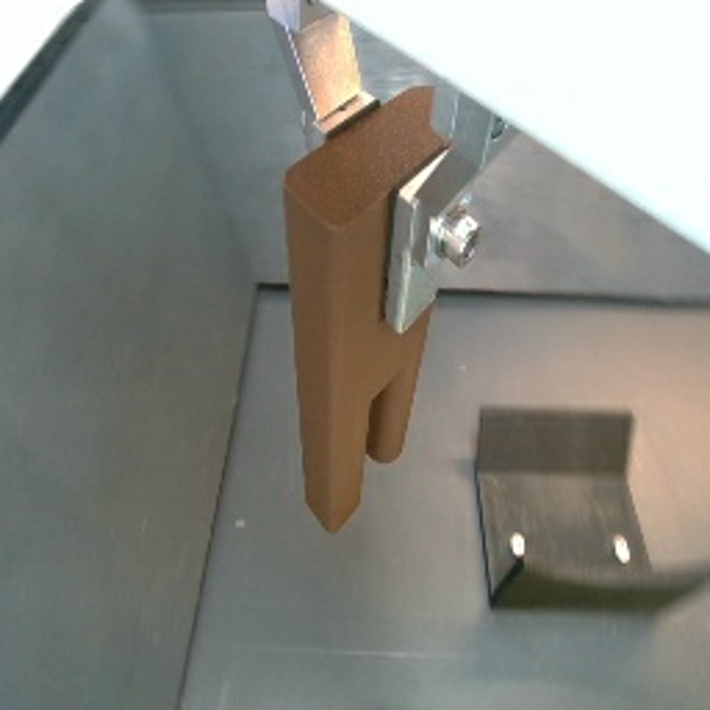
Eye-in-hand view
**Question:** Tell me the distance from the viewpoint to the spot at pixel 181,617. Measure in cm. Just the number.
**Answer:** 29.2

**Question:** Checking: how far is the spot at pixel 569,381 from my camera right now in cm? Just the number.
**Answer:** 39.5

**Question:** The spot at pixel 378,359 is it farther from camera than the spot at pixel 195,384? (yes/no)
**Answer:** No.

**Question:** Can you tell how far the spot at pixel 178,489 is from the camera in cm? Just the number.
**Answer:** 31.6

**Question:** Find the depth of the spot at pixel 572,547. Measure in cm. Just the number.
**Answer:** 31.9

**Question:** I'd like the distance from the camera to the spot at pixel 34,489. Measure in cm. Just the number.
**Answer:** 24.8

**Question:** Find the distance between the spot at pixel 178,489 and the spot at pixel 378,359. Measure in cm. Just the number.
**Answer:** 21.1

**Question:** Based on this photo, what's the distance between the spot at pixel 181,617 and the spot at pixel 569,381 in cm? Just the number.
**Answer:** 35.2

